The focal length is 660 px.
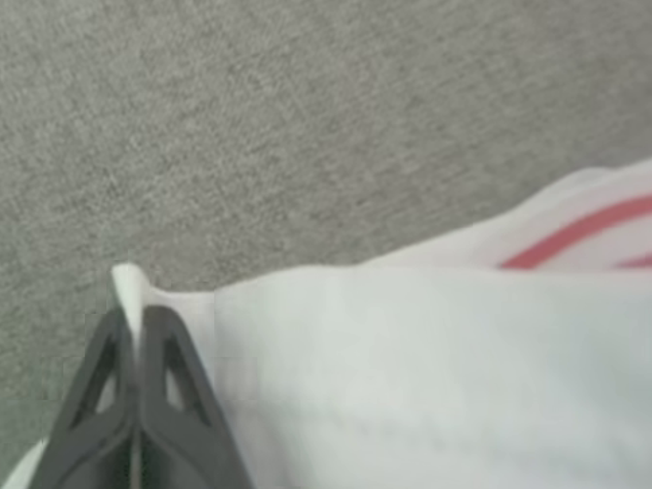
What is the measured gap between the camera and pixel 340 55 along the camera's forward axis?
12.2 cm

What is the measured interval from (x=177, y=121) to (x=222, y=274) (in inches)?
1.10

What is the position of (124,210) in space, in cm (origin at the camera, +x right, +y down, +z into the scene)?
(-3.2, -0.6, 10.3)

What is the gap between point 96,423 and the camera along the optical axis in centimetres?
7.5

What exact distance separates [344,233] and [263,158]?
18 mm

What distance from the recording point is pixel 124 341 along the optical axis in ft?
0.292

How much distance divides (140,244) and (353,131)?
0.041 metres

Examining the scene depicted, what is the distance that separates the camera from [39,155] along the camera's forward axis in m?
0.102

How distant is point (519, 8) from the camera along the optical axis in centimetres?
13.4

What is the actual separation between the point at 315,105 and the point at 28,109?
49 mm

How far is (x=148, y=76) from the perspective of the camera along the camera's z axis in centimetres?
11.2

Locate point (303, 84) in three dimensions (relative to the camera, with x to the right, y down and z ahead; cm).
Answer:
(-0.4, -2.7, 11.8)

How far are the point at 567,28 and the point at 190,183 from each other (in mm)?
75

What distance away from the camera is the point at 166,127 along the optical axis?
0.109 meters

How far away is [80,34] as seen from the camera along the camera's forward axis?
0.365 feet

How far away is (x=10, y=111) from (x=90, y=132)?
0.015 metres

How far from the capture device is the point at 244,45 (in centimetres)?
11.8

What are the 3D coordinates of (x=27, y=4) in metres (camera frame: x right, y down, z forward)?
(-0.052, -0.044, 0.111)
